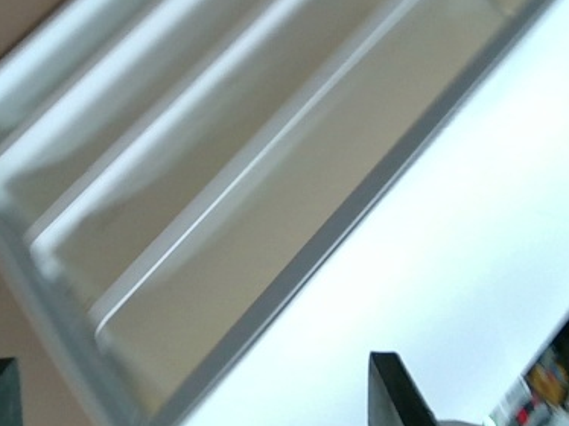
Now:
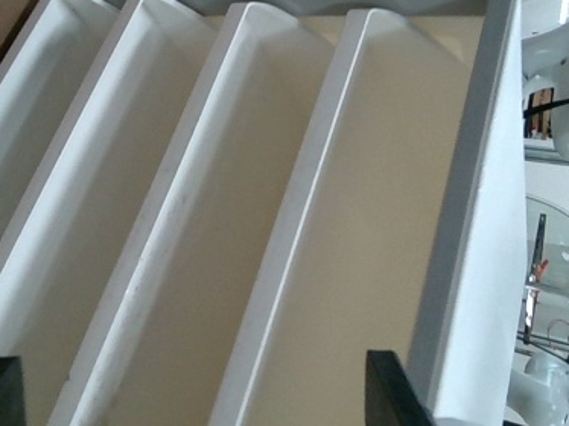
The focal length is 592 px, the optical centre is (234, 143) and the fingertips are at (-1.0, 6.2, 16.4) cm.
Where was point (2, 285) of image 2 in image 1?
[68, 101]
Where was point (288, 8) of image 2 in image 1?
out of view
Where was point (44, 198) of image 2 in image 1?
[126, 45]
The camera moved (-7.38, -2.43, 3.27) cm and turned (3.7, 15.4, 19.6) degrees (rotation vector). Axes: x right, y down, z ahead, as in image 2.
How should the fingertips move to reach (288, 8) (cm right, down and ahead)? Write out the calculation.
Same point in image 1: out of view, so can't triangulate
Depth ≈ 31.6 cm
Right of the camera = (x - centre x) · depth / focal length = (288 - 234) · 31.6 / 592 = 2.9 cm
Down from the camera = (y - centre y) · depth / focal length = (8 - 143) · 31.6 / 592 = -7.2 cm
From the fingertips = (right, down, depth) - fingertips = (2.9, -7.2, 31.6) - (-1.0, 6.2, 16.4) = (3.9, -13.4, 15.2) cm
Would closing now pinch that exact spot? no
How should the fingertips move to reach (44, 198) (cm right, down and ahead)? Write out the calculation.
Same point in image 1: (126, 45)
Lens distortion: small
Corrected for the turn = (126, 45) rotated by (-3.7, -15.4, -19.6) degrees = (-70, 150)
Shift in x = -70 - 44 = -114 px
Pixels from centre = -70 - 234 = -304 px
Depth = (focal length · move right - pixels from centre · move ahead) / shift = (592 · (-7.38) - (-304) · 3.27) / (-114) = (-4368.96 - (-994.08)) / (-114) = -3374.88 / (-114) = 29.6 cm
Right of the camera = (x - centre x) · depth / focal length = (44 - 234) · 29.6 / 592 = -9.5 cm
Down from the camera = (y - centre y) · depth / focal length = (198 - 143) · 29.6 / 592 = 2.8 cm
From the fingertips = (right, down, depth) - fingertips = (-9.5, 2.8, 29.6) - (-1.0, 6.2, 16.4) = (-8.5, -3.4, 13.2) cm
Would closing now pinch that exact spot? no
